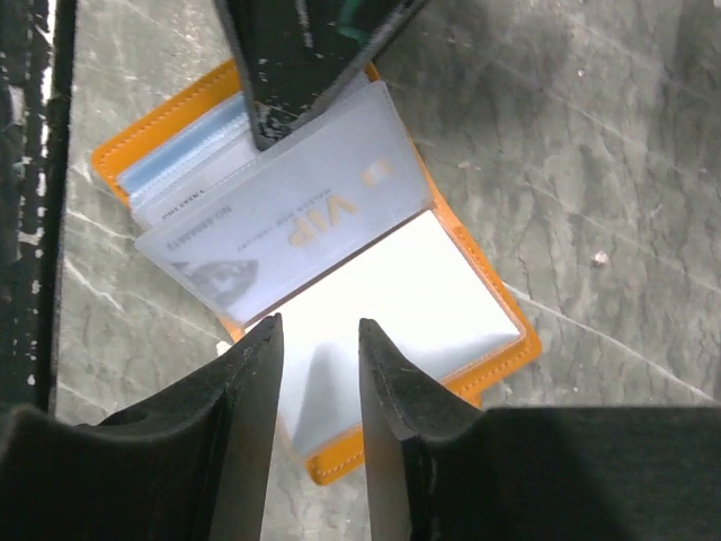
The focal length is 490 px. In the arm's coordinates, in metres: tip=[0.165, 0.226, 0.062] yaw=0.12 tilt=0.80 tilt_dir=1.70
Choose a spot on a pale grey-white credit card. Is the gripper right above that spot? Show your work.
Pale grey-white credit card: at (332, 186)
Where the gripper would land: (324, 307)
Gap right in the image ≈ 0.004 m
Gap up in the image ≈ 0.045 m
Image right, in the arm's axes = (cos(yaw), sin(yaw)) = (cos(0.12), sin(0.12)) = (0.993, 0.120)
Image up, in the arm's axes = (-sin(yaw), cos(yaw)) = (-0.120, 0.993)
Move = gap right × image right + gap up × image up = 0.004 × (0.993, 0.120) + 0.045 × (-0.120, 0.993) = (-0.001, 0.045) m
Goal = tip + move = (0.165, 0.226) + (-0.001, 0.045) = (0.164, 0.271) m
Distance to move = √((-0.001)² + 0.045²) = 0.045 m
Lined up (within 0.02 m)? 0.045 ≥ 0.02, so no
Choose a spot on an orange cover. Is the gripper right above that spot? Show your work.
Orange cover: at (339, 457)
Where the gripper would land: (324, 307)
Gap right in the image ≈ 0.006 m
Gap up in the image ≈ -0.056 m
Image right, in the arm's axes = (cos(yaw), sin(yaw)) = (cos(0.12), sin(0.12)) = (0.993, 0.120)
Image up, in the arm's axes = (-sin(yaw), cos(yaw)) = (-0.120, 0.993)
Move = gap right × image right + gap up × image up = 0.006 × (0.993, 0.120) + (-0.056) × (-0.120, 0.993) = (0.013, -0.055) m
Goal = tip + move = (0.165, 0.226) + (0.013, -0.055) = (0.178, 0.171) m
Distance to move = √(0.013² + (-0.055)²) = 0.057 m
Lined up (within 0.02 m)? 0.057 ≥ 0.02, so no
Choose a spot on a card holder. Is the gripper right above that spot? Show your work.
Card holder: at (305, 230)
Where the gripper would land: (324, 307)
Gap right in the image ≈ -0.005 m
Gap up in the image ≈ 0.030 m
Image right, in the arm's axes = (cos(yaw), sin(yaw)) = (cos(0.12), sin(0.12)) = (0.993, 0.120)
Image up, in the arm's axes = (-sin(yaw), cos(yaw)) = (-0.120, 0.993)
Move = gap right × image right + gap up × image up = -0.005 × (0.993, 0.120) + 0.030 × (-0.120, 0.993) = (-0.009, 0.029) m
Goal = tip + move = (0.165, 0.226) + (-0.009, 0.029) = (0.156, 0.255) m
Distance to move = √((-0.009)² + 0.029²) = 0.030 m
Lined up (within 0.02 m)? 0.030 ≥ 0.02, so no
